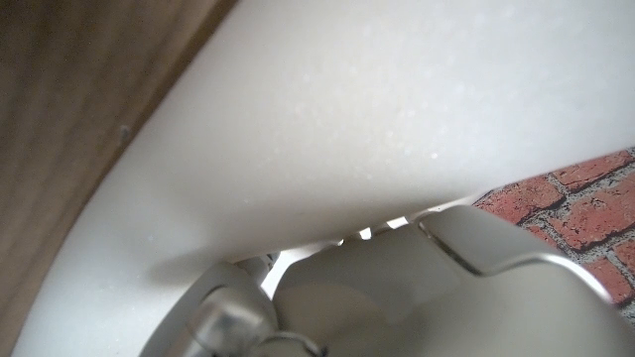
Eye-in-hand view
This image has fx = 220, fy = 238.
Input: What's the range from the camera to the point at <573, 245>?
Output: 0.33 m
